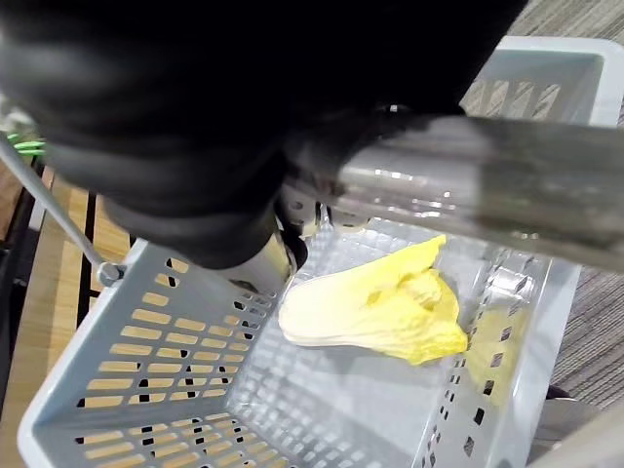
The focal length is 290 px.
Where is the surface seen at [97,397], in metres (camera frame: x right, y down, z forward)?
(-0.171, 0.125, 0.241)

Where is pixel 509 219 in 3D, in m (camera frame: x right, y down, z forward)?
(0.036, -0.004, 0.051)

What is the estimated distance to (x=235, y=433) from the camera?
12.50 inches

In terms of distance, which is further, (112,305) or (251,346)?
(251,346)

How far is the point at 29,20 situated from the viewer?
37 millimetres

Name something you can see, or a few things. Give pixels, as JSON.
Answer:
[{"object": "yellow-white leafy cabbage", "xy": [379, 307]}]

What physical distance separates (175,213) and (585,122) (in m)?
0.203

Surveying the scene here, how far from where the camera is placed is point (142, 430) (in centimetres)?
26.0

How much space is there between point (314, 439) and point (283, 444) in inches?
1.46

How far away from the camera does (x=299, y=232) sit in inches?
4.32

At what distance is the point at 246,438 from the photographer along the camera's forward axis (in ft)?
1.044

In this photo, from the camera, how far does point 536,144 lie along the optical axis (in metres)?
0.050

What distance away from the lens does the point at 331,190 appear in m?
0.067

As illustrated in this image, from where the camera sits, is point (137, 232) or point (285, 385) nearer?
point (137, 232)

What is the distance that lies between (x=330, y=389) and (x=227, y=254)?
11.45 inches

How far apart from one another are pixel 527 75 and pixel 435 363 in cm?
24.4

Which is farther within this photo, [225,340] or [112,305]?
[225,340]

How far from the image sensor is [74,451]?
0.678 feet
